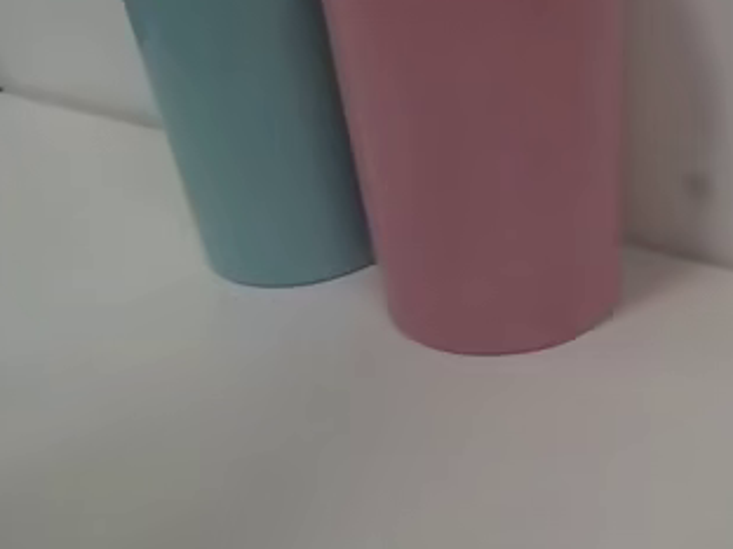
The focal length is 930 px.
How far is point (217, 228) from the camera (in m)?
0.608
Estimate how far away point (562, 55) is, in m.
0.437
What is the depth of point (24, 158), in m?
0.877
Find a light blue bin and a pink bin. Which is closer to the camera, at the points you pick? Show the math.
Light blue bin: at (229, 29), depth ~ 51.6 cm
Pink bin: at (480, 76), depth ~ 43.4 cm
Compare the depths: 43.4 < 51.6
Closer to the camera: pink bin
